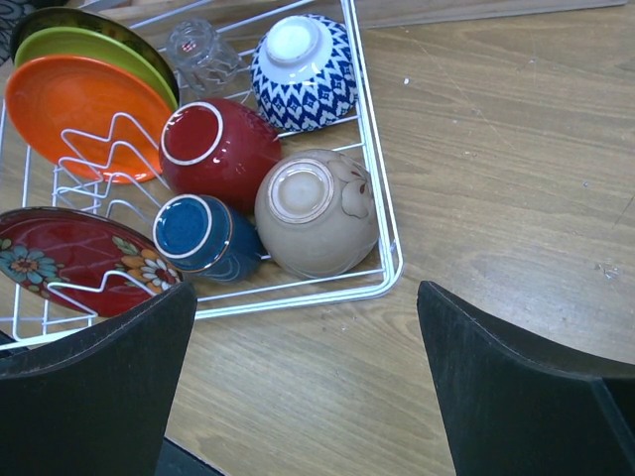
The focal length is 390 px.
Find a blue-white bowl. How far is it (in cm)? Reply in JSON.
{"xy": [303, 76], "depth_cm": 33.7}
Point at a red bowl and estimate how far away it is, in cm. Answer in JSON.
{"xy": [219, 149], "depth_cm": 32.2}
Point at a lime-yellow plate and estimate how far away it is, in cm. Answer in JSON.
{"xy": [58, 40], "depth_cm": 33.3}
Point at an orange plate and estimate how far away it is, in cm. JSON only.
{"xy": [56, 93], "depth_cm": 35.0}
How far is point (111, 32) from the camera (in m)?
0.336
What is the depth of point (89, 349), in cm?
8.6
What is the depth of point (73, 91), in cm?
35.2
